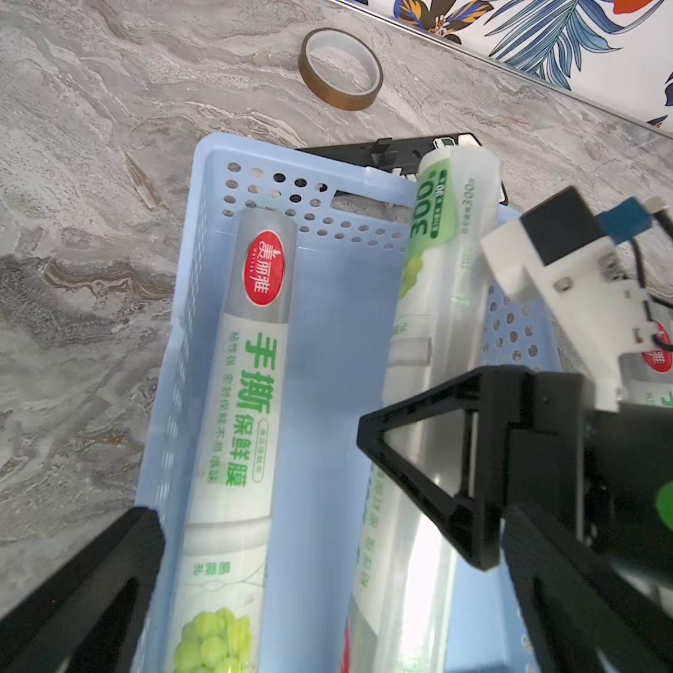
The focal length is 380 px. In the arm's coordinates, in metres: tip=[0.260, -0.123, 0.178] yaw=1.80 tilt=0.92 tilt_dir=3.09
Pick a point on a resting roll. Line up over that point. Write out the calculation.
Resting roll: pixel (253, 379)
Spot straight below the gripper: (257, 512)
Gap right in the image ≈ -0.007 m
Gap up in the image ≈ 0.067 m
Image right, in the arm's axes = (cos(yaw), sin(yaw)) = (cos(1.80), sin(1.80)) = (-0.227, 0.974)
Image up, in the arm's axes = (-sin(yaw), cos(yaw)) = (-0.974, -0.227)
Move = gap right × image right + gap up × image up = -0.007 × (-0.227, 0.974) + 0.067 × (-0.974, -0.227) = (-0.064, -0.022) m
New position = tip + move = (0.260, -0.123) + (-0.064, -0.022) = (0.196, -0.145) m
Length of the move = √((-0.064)² + (-0.022)²) = 0.068 m
Lined up to begin with (within 0.02 m)? 0.068 ≥ 0.02, so no
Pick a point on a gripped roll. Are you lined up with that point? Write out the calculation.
Gripped roll: pixel (438, 262)
Spot straight below the gripper: (257, 512)
Gap right in the image ≈ 0.079 m
Gap up in the image ≈ 0.118 m
Image right, in the arm's axes = (cos(yaw), sin(yaw)) = (cos(1.80), sin(1.80)) = (-0.227, 0.974)
Image up, in the arm's axes = (-sin(yaw), cos(yaw)) = (-0.974, -0.227)
Move = gap right × image right + gap up × image up = 0.079 × (-0.227, 0.974) + 0.118 × (-0.974, -0.227) = (-0.133, 0.050) m
New position = tip + move = (0.260, -0.123) + (-0.133, 0.050) = (0.127, -0.073) m
Length of the move = √((-0.133)² + 0.050²) = 0.142 m
Lined up (within 0.02 m)? 0.142 ≥ 0.02, so no
